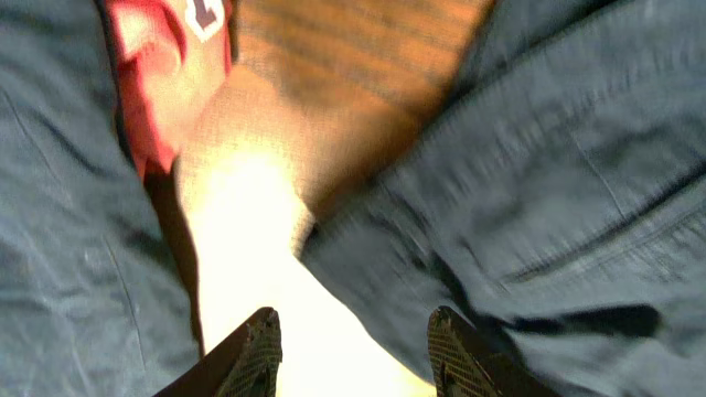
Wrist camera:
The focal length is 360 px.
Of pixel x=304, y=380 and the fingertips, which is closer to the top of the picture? The fingertips are nearer the top of the picture than pixel x=304, y=380.
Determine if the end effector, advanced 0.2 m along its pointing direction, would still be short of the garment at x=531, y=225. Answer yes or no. No
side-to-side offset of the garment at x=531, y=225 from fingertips It comes to 9.5 cm right.
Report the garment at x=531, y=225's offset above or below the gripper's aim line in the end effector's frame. The gripper should go 2.5 cm down.
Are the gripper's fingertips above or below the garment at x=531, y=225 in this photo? In the photo, the gripper's fingertips are below the garment at x=531, y=225.
